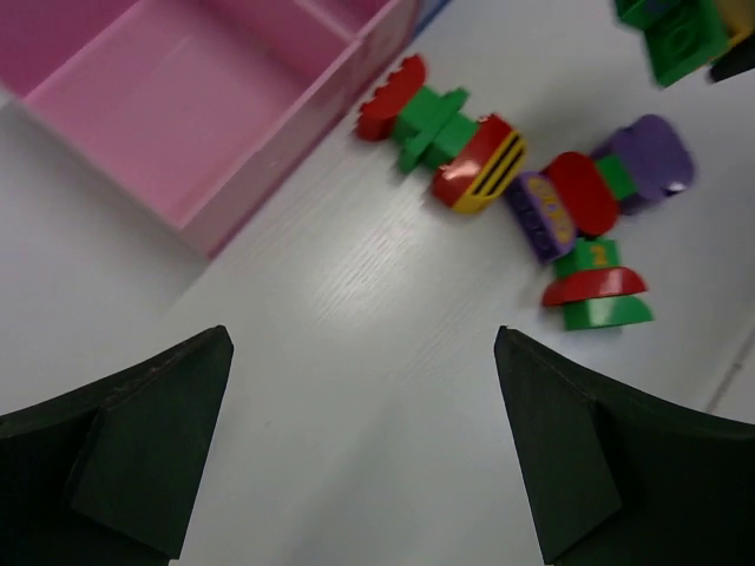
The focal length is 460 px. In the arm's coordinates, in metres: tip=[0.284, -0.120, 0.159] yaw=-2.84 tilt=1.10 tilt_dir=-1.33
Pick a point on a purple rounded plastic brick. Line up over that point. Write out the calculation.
Purple rounded plastic brick: pixel (651, 150)
Spot straight below the gripper: (342, 366)
Error right in the picture ≈ 0.222 m
Error up in the picture ≈ 0.152 m
Picture right, in the arm's axes = (cos(yaw), sin(yaw)) = (cos(-2.84), sin(-2.84)) = (-0.955, -0.297)
Picture up, in the arm's axes = (-sin(yaw), cos(yaw)) = (0.297, -0.955)
Move = error right × picture right + error up × picture up = 0.222 × (-0.955, -0.297) + 0.152 × (0.297, -0.955) = (-0.167, -0.211) m
Goal = tip + move = (0.284, -0.120) + (-0.167, -0.211) = (0.117, -0.331) m
Distance to move = √((-0.167)² + (-0.211)²) = 0.269 m
Already lined up (within 0.02 m)? 0.269 ≥ 0.02, so no
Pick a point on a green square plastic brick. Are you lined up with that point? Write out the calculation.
Green square plastic brick: pixel (591, 254)
Spot straight below the gripper: (342, 366)
Error right in the picture ≈ 0.166 m
Error up in the picture ≈ 0.072 m
Picture right, in the arm's axes = (cos(yaw), sin(yaw)) = (cos(-2.84), sin(-2.84)) = (-0.955, -0.297)
Picture up, in the arm's axes = (-sin(yaw), cos(yaw)) = (0.297, -0.955)
Move = error right × picture right + error up × picture up = 0.166 × (-0.955, -0.297) + 0.072 × (0.297, -0.955) = (-0.137, -0.118) m
Goal = tip + move = (0.284, -0.120) + (-0.137, -0.118) = (0.147, -0.238) m
Distance to move = √((-0.137)² + (-0.118)²) = 0.181 m
Lined up (within 0.02 m)? 0.181 ≥ 0.02, so no
